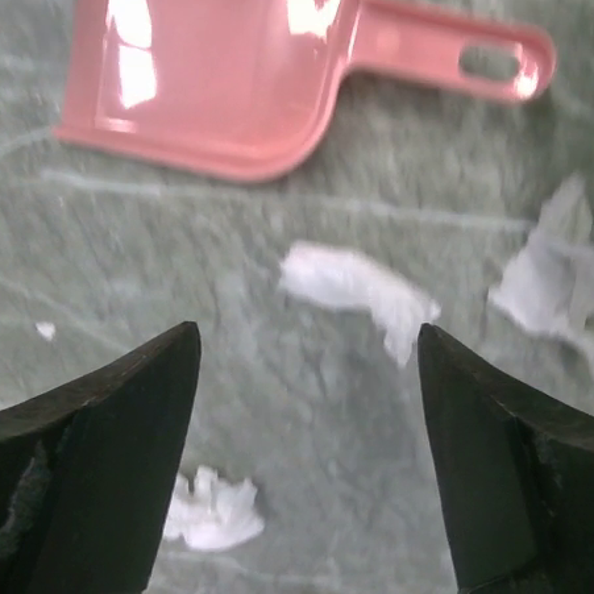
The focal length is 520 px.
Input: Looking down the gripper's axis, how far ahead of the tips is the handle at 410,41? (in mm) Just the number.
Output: 123
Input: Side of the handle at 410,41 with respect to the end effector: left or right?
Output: right
